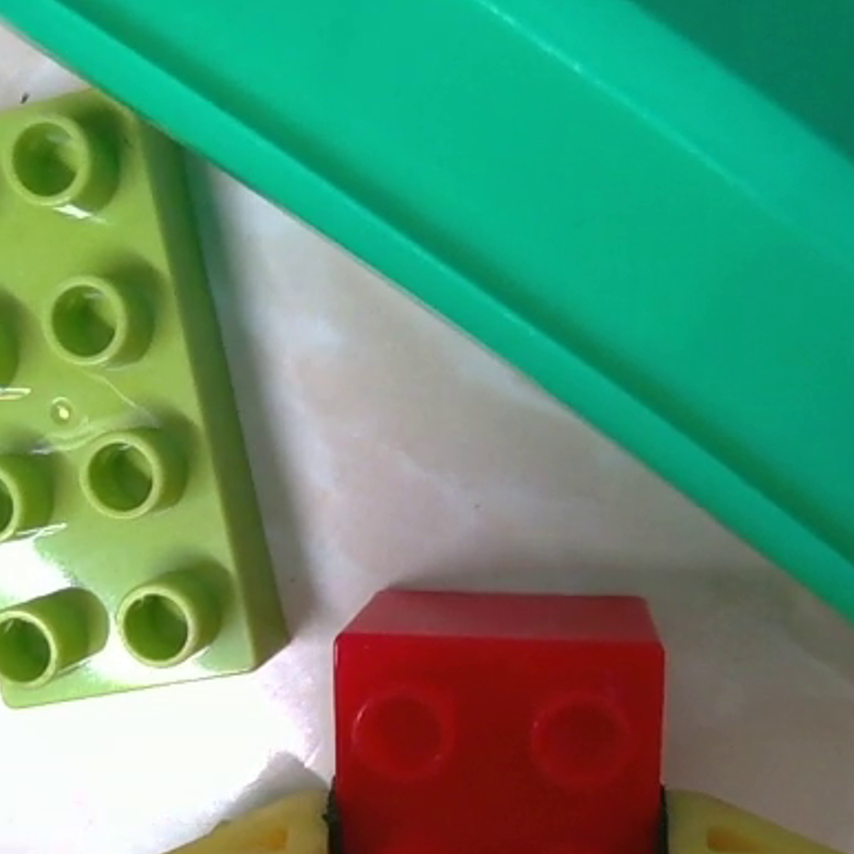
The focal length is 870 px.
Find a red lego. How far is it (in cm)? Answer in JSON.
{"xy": [497, 716], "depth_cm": 8.1}
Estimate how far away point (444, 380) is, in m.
0.10
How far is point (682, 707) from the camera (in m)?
0.10
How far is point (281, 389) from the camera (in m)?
0.10
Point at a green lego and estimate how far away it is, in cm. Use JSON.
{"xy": [65, 354], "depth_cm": 8.7}
